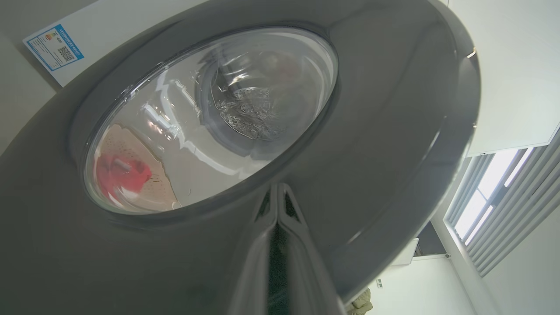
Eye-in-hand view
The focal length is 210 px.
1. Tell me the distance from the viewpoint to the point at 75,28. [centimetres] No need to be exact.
About 31 cm.
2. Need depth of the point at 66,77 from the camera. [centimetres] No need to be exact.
About 35 cm.
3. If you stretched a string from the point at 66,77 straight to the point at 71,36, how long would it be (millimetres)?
About 73 mm.
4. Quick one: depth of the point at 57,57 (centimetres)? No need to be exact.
About 33 cm.
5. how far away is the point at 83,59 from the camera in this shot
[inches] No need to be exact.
About 13 in.
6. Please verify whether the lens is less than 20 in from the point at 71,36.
Yes.
